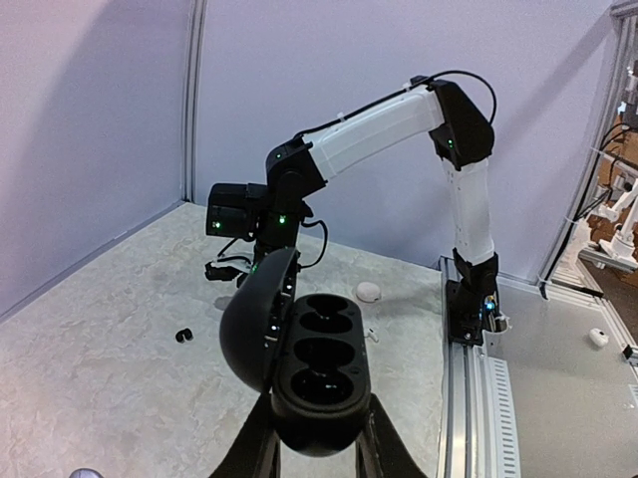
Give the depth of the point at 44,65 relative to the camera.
15.7 inches

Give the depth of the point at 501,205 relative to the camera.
28.5 inches

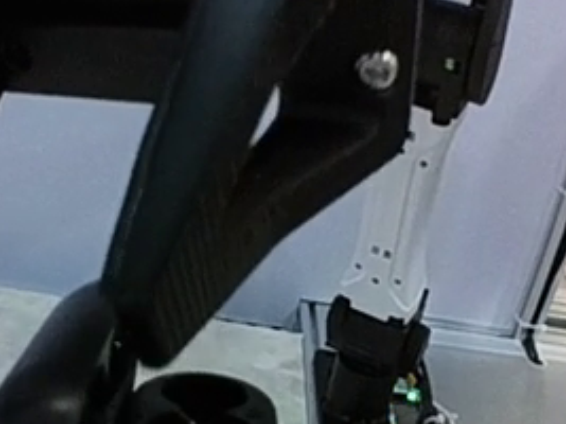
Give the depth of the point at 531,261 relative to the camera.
33.8 inches

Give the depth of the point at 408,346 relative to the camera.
24.4 inches

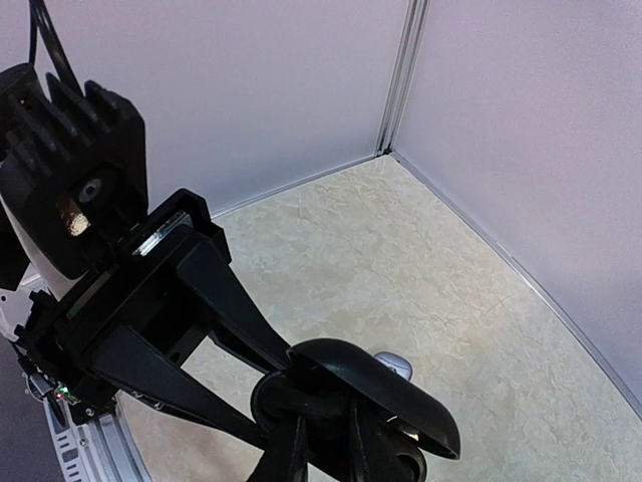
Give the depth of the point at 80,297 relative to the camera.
4.2 inches

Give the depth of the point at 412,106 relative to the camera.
28.4 inches

